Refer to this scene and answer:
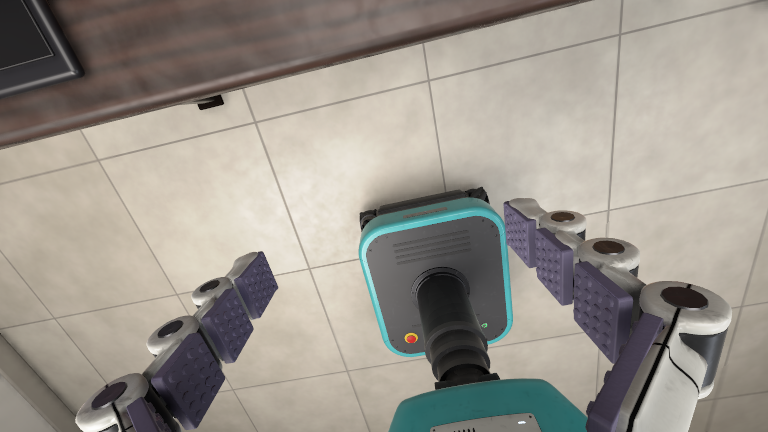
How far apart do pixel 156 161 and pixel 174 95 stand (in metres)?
0.989

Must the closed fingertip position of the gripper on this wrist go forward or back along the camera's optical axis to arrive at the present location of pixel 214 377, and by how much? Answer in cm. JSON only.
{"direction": "back", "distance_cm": 4.6}

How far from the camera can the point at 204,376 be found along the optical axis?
9.8cm

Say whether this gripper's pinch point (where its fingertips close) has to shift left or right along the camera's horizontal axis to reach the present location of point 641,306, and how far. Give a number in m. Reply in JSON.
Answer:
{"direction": "right", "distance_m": 0.061}

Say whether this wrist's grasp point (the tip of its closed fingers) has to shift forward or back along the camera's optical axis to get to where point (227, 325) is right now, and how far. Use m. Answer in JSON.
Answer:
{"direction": "back", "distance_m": 0.035}

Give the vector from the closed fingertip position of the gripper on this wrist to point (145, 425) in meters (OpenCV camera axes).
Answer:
(-0.055, 0.034, -0.078)

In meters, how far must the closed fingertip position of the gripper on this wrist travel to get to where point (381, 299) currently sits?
0.924

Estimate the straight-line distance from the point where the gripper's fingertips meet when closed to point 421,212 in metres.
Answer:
0.820

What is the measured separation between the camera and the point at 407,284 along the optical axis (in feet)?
3.313

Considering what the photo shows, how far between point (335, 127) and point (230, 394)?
145.6 cm

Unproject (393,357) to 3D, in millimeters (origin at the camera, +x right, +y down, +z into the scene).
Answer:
(45, 678, 1456)

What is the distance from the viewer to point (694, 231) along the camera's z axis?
1.199 m

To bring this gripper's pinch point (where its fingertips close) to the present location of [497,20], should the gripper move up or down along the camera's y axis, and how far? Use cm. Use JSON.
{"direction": "up", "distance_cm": 20.3}

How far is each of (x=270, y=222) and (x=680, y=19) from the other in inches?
59.25

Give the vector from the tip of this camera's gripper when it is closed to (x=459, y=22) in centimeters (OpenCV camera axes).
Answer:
(7.1, -19.8, 13.9)

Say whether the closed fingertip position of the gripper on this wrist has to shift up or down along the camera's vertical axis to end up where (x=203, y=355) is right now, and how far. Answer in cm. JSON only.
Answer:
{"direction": "down", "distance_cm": 3.1}

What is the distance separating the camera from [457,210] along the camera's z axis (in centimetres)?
92.1

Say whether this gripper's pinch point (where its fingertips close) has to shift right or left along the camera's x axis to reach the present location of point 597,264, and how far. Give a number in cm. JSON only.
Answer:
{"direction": "right", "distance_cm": 6.1}

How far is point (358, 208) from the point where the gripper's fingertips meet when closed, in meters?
1.019

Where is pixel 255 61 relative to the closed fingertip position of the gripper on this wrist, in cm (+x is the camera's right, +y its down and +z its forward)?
(-12.7, -16.7, 15.0)
